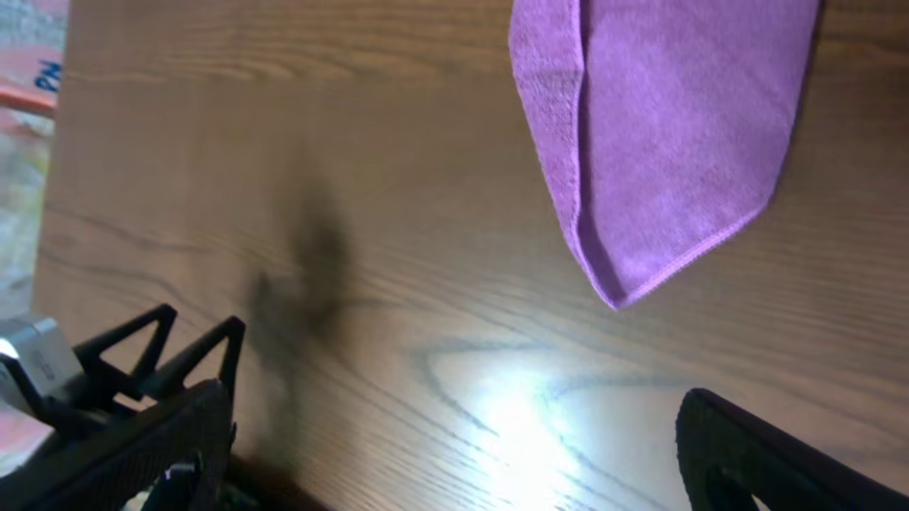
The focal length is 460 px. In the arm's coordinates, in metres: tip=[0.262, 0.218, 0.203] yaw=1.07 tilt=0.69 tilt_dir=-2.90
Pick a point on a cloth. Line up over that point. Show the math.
Cloth: at (658, 80)
Where the gripper would land: (624, 330)
Error right in the image ≈ 0.024 m
Error up in the image ≈ 0.148 m
Image right, in the arm's axes = (cos(yaw), sin(yaw)) = (cos(1.07), sin(1.07)) = (0.480, 0.877)
Image up, in the arm's axes = (-sin(yaw), cos(yaw)) = (-0.877, 0.480)
Move = error right × image right + error up × image up = 0.024 × (0.480, 0.877) + 0.148 × (-0.877, 0.480) = (-0.118, 0.092) m
New position = tip + move = (0.262, 0.218) + (-0.118, 0.092) = (0.144, 0.310) m
Length of the move = √((-0.118)² + 0.092²) = 0.150 m
Lined up before moving (within 0.02 m)? 0.150 ≥ 0.02, so no
